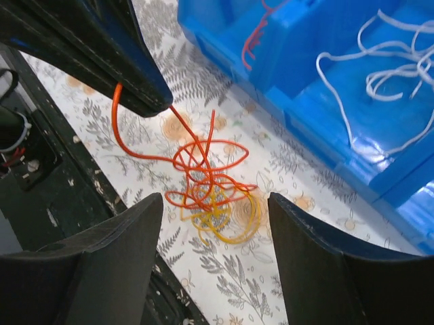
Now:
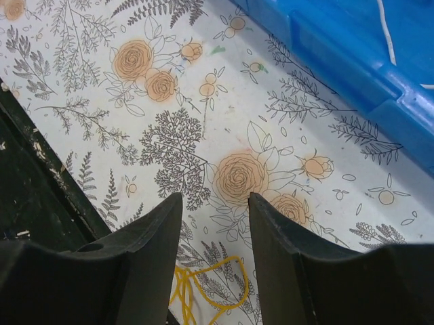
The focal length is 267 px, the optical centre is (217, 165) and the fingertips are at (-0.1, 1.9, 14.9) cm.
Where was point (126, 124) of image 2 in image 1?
[170, 170]
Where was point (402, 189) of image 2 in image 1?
[359, 220]
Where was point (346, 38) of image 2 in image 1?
[316, 126]
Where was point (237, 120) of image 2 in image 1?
[249, 170]
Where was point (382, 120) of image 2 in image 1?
[341, 174]
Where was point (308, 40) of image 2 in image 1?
[295, 124]
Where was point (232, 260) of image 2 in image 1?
[245, 268]
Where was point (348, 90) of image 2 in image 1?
[320, 154]
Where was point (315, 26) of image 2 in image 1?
[299, 118]
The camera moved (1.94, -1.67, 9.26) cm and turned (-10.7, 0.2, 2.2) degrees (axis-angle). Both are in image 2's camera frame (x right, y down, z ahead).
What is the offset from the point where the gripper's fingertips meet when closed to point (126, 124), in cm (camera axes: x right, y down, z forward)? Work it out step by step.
Match in image 1: (170, 170)
Lens distortion: small
Corrected for the turn = (170, 170) rotated by (10.7, -0.2, -2.2) degrees = (168, 122)
Parallax in x = 168 - 126 = 42 px
Pixels from centre = 168 - 217 = -49 px
Depth = (focal length × move right - pixels from centre × move ahead) / parallax = (267 × 1.94 - (-49) × 9.26) / 42 = (517.98 - (-453.74)) / 42 = 971.72 / 42 = 23.1 cm
Right of the camera = (x - centre x) × depth / focal length = (126 - 217) × 23.1 / 267 = -7.9 cm
Down from the camera = (y - centre y) × depth / focal length = (124 - 165) × 23.1 / 267 = -3.5 cm
Offset = (right, down, depth) - fingertips = (-7.9, -3.5, 23.1) - (-0.1, 1.9, 14.9) = (-7.8, -5.4, 8.2) cm
Between the fingers? no
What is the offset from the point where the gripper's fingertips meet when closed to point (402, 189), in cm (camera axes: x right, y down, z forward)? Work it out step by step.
Match in image 1: (359, 220)
Lens distortion: small
Corrected for the turn = (359, 220) rotated by (10.7, -0.2, -2.2) degrees = (356, 164)
Parallax in x = 356 - 402 = -46 px
Pixels from centre = 356 - 217 = 139 px
Depth = (focal length × move right - pixels from centre × move ahead) / parallax = (267 × 1.94 - 139 × 9.26) / (-46) = (517.98 - 1287.14) / (-46) = -769.16 / (-46) = 16.7 cm
Right of the camera ≈ 11.7 cm
Down from the camera ≈ 1.6 cm
Offset = (right, down, depth) - fingertips = (11.7, 1.6, 16.7) - (-0.1, 1.9, 14.9) = (11.8, -0.3, 1.8) cm
Between the fingers? no
